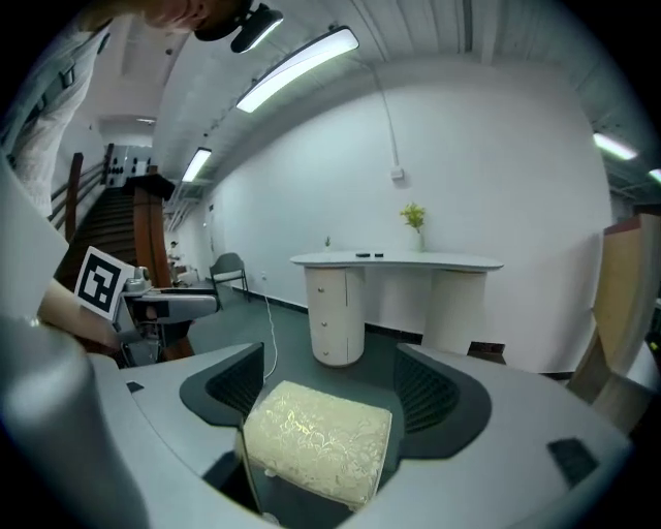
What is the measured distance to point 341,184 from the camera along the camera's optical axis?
1.213 metres

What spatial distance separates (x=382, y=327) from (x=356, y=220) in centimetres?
91.7

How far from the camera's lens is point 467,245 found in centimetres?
82.0

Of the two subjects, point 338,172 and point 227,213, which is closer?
point 338,172

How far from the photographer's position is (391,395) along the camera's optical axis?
68.7 cm

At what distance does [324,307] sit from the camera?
0.852 metres

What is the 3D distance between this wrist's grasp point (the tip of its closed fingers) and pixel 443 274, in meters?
0.735

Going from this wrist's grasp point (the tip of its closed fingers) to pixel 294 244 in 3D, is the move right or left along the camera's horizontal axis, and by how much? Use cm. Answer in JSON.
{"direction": "left", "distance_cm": 35.8}

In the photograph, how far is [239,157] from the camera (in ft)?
6.308

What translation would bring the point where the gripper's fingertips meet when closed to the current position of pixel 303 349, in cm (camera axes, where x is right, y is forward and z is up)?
(-20.2, 102.2, -59.8)

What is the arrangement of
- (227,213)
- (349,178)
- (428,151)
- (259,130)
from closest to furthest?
(428,151)
(349,178)
(259,130)
(227,213)

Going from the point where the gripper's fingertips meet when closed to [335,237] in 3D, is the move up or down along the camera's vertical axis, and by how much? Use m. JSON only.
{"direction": "up", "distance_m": 0.307}

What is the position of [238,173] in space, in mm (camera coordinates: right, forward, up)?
(-1401, 1980, 1428)

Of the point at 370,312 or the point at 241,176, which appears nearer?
the point at 370,312

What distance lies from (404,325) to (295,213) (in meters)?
1.440

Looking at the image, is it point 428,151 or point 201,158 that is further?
point 201,158

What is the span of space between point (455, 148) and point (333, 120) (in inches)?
41.35

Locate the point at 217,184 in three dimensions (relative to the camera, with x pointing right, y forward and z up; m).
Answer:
(-2.150, 2.411, 1.571)

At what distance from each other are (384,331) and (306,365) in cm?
70.3

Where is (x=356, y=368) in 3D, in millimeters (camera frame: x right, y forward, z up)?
(177, 915, -670)

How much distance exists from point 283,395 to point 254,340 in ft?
3.415

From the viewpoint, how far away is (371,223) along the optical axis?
3.780ft

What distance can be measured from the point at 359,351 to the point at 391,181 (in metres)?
1.221

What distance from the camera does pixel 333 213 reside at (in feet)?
4.273

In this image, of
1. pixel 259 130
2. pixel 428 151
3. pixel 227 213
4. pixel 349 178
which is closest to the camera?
pixel 428 151

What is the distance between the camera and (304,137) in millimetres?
1301

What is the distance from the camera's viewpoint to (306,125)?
4.133ft
